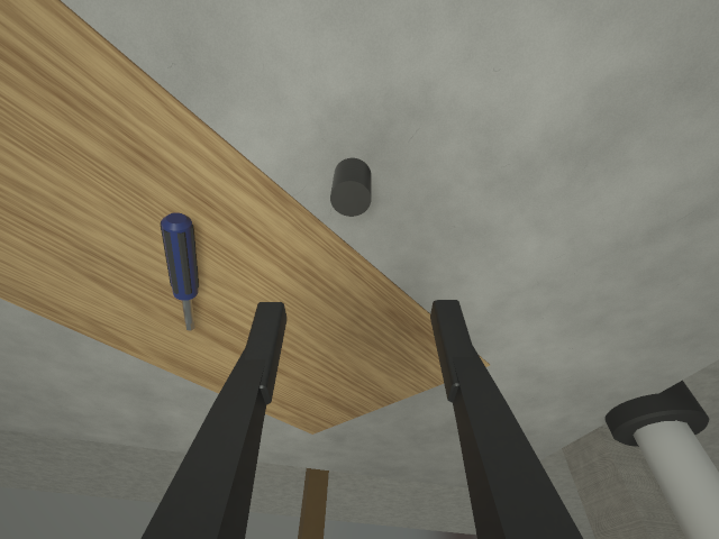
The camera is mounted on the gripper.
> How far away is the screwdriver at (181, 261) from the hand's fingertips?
16.1cm
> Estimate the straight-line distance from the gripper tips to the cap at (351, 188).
8.2cm
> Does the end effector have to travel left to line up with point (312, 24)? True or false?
true
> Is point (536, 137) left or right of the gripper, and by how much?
9.7cm to the right
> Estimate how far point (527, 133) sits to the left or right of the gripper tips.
9.1cm to the right
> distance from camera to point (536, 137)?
19.2cm
